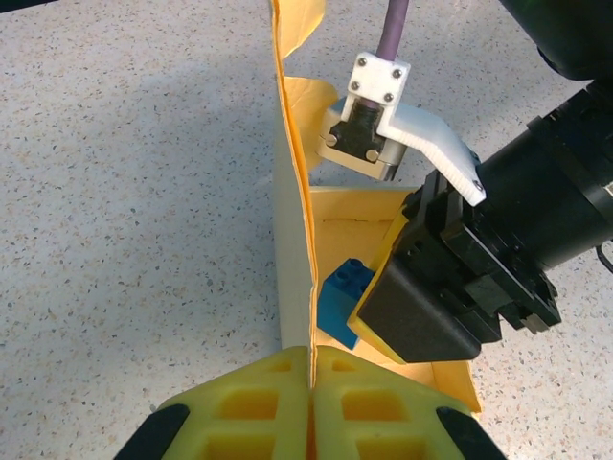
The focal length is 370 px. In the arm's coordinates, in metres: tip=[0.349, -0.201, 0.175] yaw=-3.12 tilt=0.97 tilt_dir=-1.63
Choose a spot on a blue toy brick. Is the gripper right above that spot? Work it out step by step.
Blue toy brick: pixel (343, 287)
Going straight down, the gripper lands at: (281, 403)
Error right in the picture ≈ 0.030 m
Error up in the picture ≈ 0.058 m
Picture right, in the arm's axes = (cos(yaw), sin(yaw)) = (cos(-3.12), sin(-3.12)) = (-1.000, -0.022)
Picture up, in the arm's axes = (-sin(yaw), cos(yaw)) = (0.022, -1.000)
Move = error right · picture right + error up · picture up = 0.030 · (-1.000, -0.022) + 0.058 · (0.022, -1.000) = (-0.029, -0.059) m
Target = tip + move = (0.349, -0.201) + (-0.029, -0.059) = (0.320, -0.260) m
Length of the move = √((-0.029)² + (-0.059)²) = 0.066 m
Lined up (within 0.02 m)? 0.066 ≥ 0.02, so no
